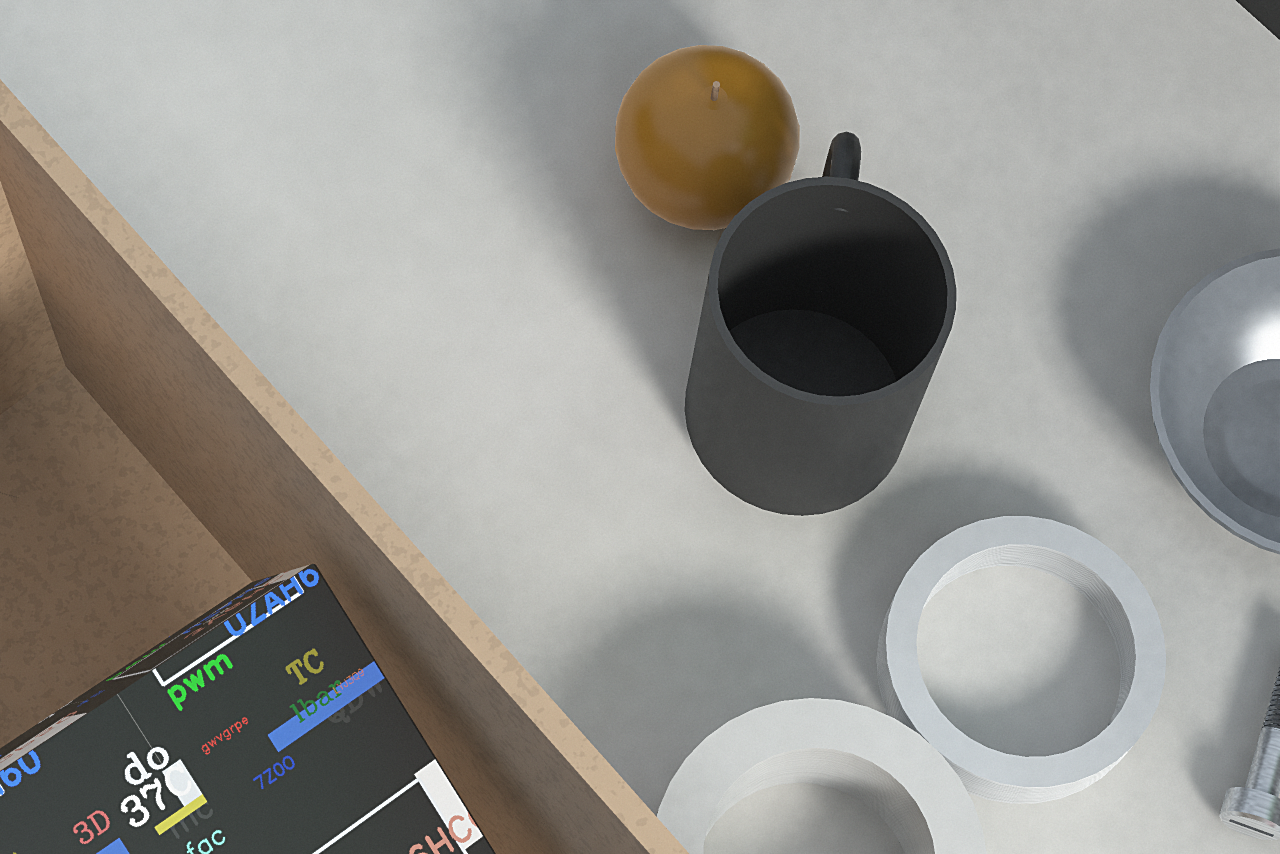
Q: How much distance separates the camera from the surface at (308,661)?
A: 0.787 metres.
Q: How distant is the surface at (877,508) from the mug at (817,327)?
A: roughly 0.071 metres
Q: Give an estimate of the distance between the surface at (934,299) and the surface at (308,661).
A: Around 0.270 metres.
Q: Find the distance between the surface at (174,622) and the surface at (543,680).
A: Straight line: 0.129 metres.
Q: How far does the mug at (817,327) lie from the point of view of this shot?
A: I'd estimate 1.027 metres.
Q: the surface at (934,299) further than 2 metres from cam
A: No.
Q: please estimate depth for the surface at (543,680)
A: Approximately 0.978 metres.
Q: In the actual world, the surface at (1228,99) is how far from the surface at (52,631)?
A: Straight line: 0.482 metres.
